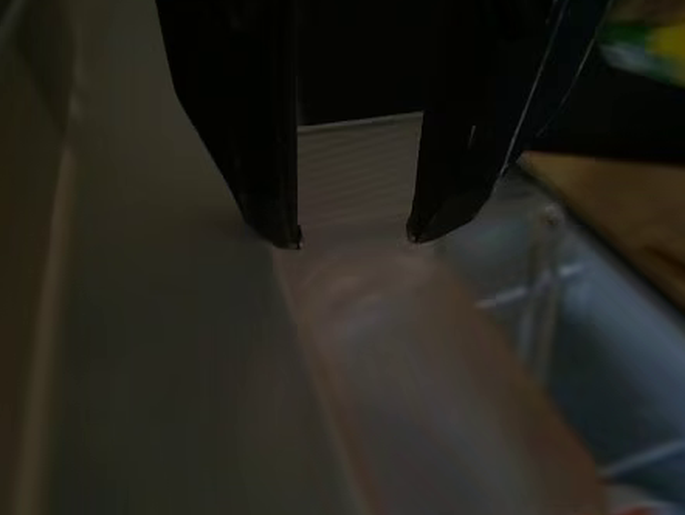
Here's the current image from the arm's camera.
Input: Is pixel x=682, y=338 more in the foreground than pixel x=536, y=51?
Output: no
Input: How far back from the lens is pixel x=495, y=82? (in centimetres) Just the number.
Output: 7.3
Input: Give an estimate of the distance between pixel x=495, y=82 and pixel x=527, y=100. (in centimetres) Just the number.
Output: 0.5
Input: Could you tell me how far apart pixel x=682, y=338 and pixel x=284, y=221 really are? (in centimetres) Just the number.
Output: 71.3
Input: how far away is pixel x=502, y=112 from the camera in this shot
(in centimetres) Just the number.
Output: 7.6
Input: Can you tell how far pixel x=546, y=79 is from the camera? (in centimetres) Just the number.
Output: 7.3
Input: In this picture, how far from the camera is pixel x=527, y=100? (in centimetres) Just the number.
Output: 7.5
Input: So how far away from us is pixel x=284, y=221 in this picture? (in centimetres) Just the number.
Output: 8.9
